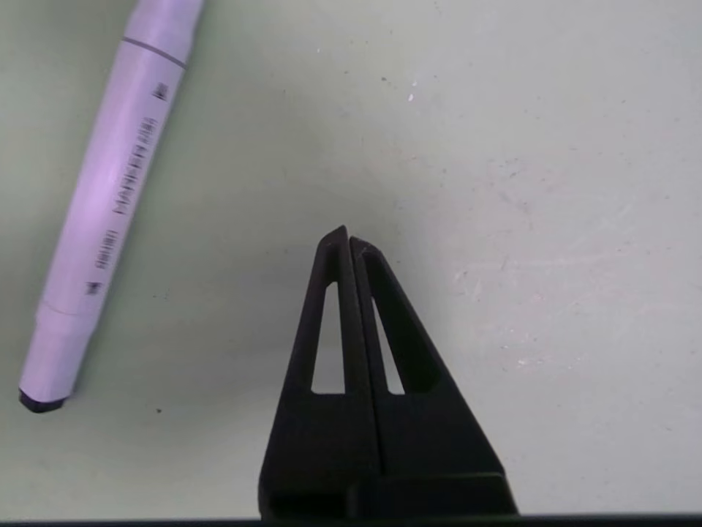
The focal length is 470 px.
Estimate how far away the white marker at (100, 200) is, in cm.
13.6
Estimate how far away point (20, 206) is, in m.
0.154
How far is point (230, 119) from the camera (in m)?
0.145
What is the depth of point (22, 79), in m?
0.148
